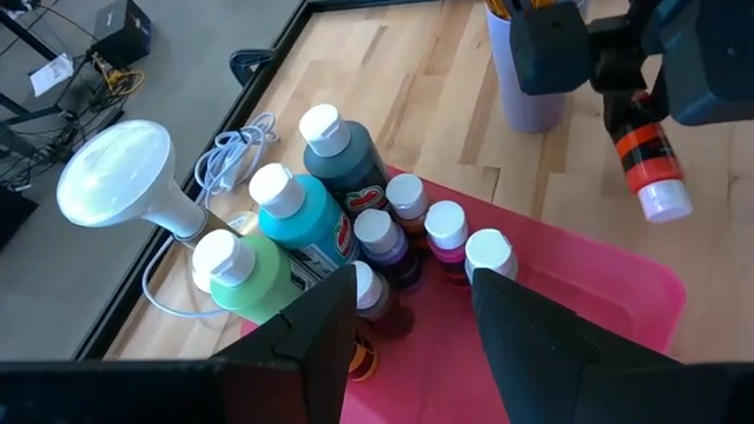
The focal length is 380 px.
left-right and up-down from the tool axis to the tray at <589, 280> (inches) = right by 5.8, down by 3.5
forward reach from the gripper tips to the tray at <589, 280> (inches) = 6.2
